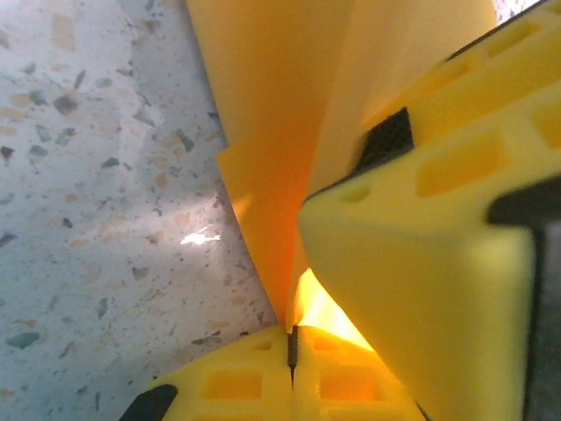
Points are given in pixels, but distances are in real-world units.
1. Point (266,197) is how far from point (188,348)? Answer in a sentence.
Taking depth into account, point (188,348) and point (266,197) are 3.7 cm apart.
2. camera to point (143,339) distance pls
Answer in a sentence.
The estimated depth of point (143,339) from the camera is 7.5 cm.
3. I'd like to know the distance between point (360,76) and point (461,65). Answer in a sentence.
The Euclidean distance from point (360,76) to point (461,65) measures 2.7 cm.
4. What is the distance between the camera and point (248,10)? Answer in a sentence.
The distance between the lens and point (248,10) is 7.3 cm.
